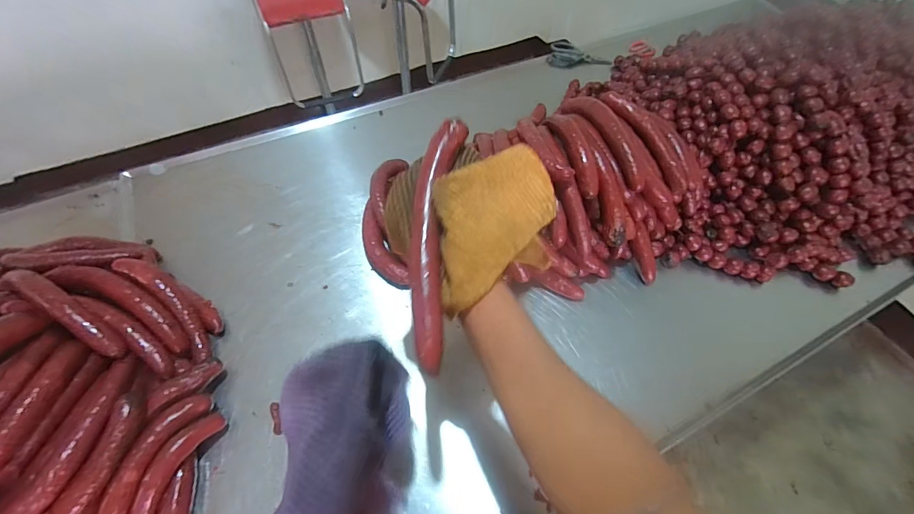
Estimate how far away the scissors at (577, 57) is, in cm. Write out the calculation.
Edges: (549, 52), (612, 63)
Real span across the line of sight ~ 20.9 cm
Apparent span = sqrt((612 - 549)**2 + (63 - 52)**2) = 64 px
Focal length ~ 380 px
Distance from the camera = focal length * real span / apparent span = 380 * 20.9 / 64 = 124.1 cm
